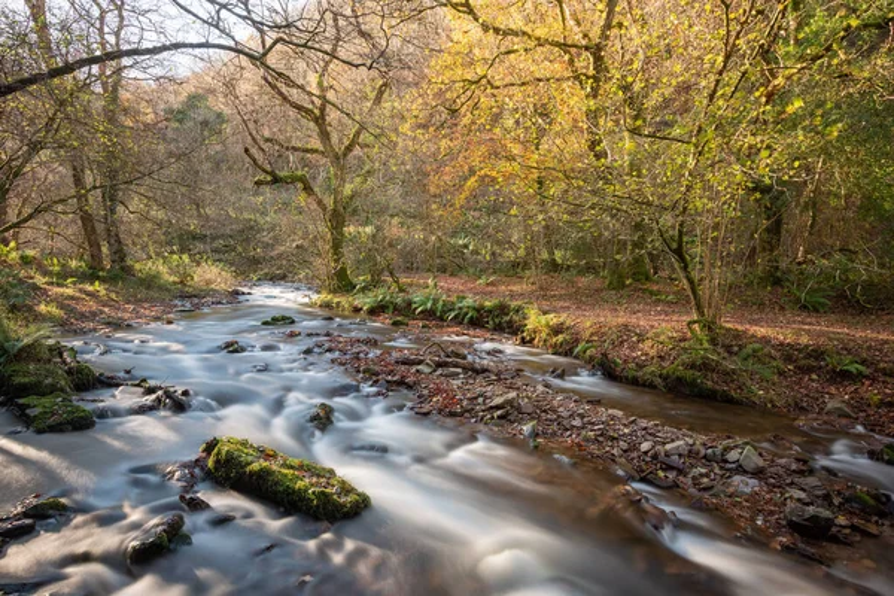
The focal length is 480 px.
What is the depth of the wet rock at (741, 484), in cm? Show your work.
Edges: (727, 480), (758, 488)
Physical size ≈ 30.1 cm
Size in pixels = √((758 − 727)² + (488 − 480)²) = 32 px
Distance = focal length × physical size ÷ size in pixels = 480 × 30.1 ÷ 32 = 451.5 cm
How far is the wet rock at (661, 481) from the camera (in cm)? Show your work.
Edges: (642, 478), (676, 483)
Physical size ≈ 33.0 cm
Size in pixels = √((676 − 642)² + (483 − 478)²) = 34 px
Distance = focal length × physical size ÷ size in pixels = 480 × 33.0 ÷ 34 = 465.9 cm
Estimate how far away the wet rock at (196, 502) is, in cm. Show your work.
Edges: (180, 501), (209, 503)
Physical size ≈ 23.5 cm
Size in pixels = √((209 − 180)² + (503 − 501)²) = 29 px
Distance = focal length × physical size ÷ size in pixels = 480 × 23.5 ÷ 29 = 389.0 cm
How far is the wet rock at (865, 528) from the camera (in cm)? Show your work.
Edges: (851, 522), (881, 534)
Physical size ≈ 26.9 cm
Size in pixels = √((881 − 851)² + (534 − 522)²) = 32 px
Distance = focal length × physical size ÷ size in pixels = 480 × 26.9 ÷ 32 = 403.5 cm
